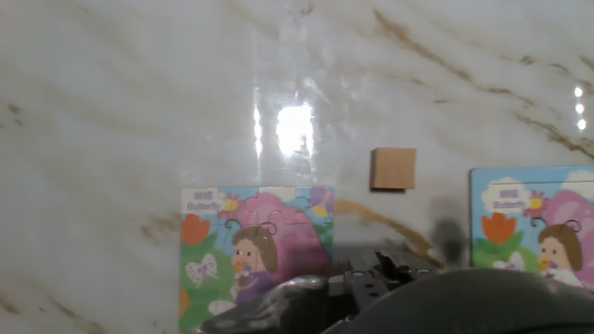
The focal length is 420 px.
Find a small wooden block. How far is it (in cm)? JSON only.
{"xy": [393, 160], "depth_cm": 30.7}
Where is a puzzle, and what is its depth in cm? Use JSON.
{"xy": [258, 230], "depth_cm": 33.3}
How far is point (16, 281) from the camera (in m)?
0.330
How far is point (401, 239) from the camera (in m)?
0.337
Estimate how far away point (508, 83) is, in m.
0.340
